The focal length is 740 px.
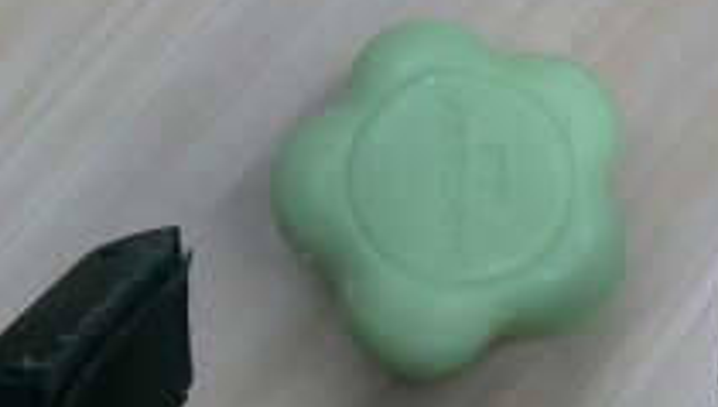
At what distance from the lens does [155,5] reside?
17.5 centimetres

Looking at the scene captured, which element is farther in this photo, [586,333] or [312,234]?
[586,333]

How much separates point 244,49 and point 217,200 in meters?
0.036

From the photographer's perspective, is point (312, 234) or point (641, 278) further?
point (641, 278)

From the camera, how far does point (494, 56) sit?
5.23 inches

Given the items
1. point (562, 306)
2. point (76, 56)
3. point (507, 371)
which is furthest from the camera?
point (76, 56)

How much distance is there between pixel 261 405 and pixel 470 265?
59 millimetres

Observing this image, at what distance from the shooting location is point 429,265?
122 millimetres

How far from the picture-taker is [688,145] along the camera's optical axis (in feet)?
0.532

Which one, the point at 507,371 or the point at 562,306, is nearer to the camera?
the point at 562,306

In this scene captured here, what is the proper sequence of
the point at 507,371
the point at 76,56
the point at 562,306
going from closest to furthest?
the point at 562,306
the point at 507,371
the point at 76,56

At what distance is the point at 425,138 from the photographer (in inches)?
5.00

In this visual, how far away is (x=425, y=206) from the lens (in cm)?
12.4

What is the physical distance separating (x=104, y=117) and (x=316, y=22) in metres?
0.052

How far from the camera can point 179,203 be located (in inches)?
6.47

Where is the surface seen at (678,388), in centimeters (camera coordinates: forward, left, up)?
(15.1, -6.7, -3.9)

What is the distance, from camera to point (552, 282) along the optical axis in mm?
122

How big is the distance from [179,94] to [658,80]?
0.355 feet

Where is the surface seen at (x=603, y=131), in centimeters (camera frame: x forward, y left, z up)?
(12.9, -4.3, 1.3)

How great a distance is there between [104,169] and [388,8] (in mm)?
73

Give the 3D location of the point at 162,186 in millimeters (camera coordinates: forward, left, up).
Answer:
(165, 43, 4)

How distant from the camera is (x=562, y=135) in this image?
126 mm

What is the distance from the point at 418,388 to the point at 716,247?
0.071 meters
